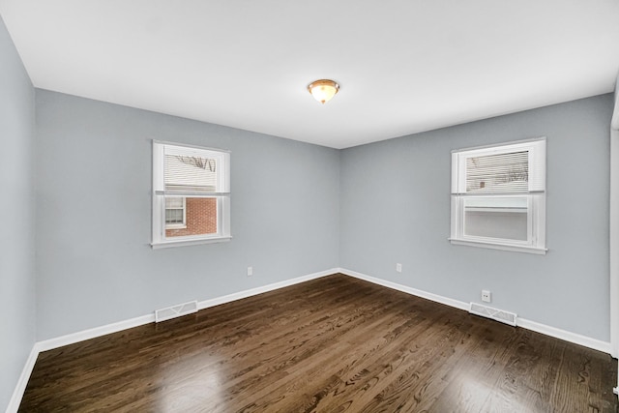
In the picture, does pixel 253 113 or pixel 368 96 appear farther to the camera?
pixel 253 113

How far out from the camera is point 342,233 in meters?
5.10

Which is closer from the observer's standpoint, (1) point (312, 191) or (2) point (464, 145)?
(2) point (464, 145)

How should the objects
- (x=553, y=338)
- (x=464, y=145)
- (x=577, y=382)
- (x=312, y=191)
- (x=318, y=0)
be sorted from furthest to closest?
(x=312, y=191) > (x=464, y=145) > (x=553, y=338) > (x=577, y=382) > (x=318, y=0)

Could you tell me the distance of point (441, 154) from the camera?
3.67 meters

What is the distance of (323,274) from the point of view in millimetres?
4883

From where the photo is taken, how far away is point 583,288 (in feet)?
8.50

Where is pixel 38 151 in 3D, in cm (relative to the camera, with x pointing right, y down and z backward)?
(-248, -50, -243)

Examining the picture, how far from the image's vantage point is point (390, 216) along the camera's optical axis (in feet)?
14.1

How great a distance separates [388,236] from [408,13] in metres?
3.33

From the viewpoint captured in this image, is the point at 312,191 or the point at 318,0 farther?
the point at 312,191

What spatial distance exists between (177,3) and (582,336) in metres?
4.25

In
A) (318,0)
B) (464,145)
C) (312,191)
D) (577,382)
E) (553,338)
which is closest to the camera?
(318,0)

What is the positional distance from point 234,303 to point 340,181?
113 inches

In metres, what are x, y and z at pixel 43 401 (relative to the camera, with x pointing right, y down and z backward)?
(-1.83, 1.34, -1.82)

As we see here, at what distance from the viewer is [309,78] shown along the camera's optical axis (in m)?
2.28

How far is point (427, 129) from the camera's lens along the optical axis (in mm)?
3725

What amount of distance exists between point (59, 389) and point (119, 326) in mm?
907

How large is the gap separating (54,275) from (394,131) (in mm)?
4242

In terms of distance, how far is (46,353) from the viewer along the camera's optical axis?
7.85 feet

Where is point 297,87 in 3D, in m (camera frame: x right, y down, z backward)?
(-0.11, -1.10, -2.45)

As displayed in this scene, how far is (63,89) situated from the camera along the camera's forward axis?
2477mm

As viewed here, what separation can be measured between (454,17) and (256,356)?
289 centimetres
